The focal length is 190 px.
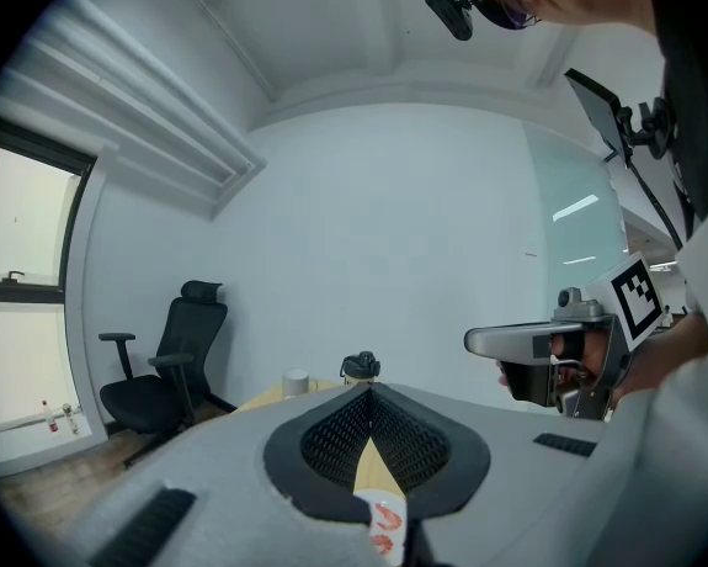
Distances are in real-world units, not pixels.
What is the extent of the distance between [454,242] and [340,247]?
64.8 cm

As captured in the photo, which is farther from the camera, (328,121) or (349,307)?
(328,121)

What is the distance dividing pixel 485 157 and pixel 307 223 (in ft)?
4.04

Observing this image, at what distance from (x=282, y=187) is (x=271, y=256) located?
1.671ft

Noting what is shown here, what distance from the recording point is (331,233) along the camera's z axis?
1103mm

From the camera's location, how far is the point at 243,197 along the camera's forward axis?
133.5 cm

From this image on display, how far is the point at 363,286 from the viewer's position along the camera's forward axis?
3.374ft

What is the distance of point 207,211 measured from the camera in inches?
53.84

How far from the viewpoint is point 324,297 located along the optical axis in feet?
3.55

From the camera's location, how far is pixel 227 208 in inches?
54.22

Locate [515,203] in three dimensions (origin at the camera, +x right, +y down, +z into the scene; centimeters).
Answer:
(94.7, -49.1, 83.6)

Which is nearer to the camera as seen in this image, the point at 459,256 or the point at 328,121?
the point at 459,256

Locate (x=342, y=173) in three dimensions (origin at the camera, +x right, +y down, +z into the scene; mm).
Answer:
(-80, -718, 1123)

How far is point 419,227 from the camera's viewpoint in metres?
0.98

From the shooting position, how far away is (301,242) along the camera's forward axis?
3.783ft

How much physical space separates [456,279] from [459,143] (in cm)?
90.9

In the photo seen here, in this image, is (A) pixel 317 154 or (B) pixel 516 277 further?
(A) pixel 317 154

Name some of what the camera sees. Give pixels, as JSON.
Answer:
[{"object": "shrimp", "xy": [386, 519]}]
